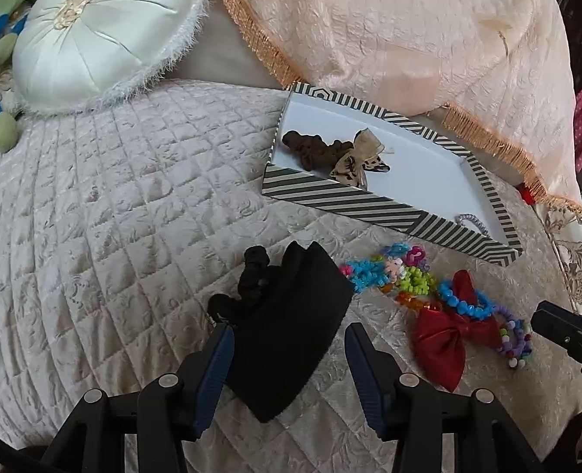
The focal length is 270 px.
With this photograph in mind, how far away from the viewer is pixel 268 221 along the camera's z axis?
22.4 cm

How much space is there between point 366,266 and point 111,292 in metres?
0.19

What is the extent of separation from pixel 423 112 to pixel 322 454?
20.26 inches

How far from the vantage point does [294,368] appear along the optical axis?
0.422ft

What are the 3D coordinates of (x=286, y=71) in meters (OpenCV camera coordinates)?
(-0.008, -0.298, 0.416)

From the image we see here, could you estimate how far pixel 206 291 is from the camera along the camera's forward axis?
0.567 ft

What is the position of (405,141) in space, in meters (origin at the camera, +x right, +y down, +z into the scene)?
(0.186, -0.158, 0.390)

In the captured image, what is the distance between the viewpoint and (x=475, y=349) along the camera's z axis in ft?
0.60

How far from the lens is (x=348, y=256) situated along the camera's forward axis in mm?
220

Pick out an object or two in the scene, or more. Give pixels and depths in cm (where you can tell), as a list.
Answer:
- peach fringed throw (399, 34)
- round white cushion (99, 38)
- brown scrunchie (311, 151): 26.6 cm
- black fabric bow (290, 333): 13.5 cm

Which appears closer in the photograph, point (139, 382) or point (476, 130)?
point (139, 382)

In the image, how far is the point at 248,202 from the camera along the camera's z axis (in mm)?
233

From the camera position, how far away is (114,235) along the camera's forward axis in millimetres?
183

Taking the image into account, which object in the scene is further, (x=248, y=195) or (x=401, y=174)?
(x=401, y=174)

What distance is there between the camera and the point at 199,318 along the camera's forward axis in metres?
0.16

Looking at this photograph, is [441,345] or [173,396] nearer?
[173,396]

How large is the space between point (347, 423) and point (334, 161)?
0.23m

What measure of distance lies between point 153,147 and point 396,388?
0.998ft
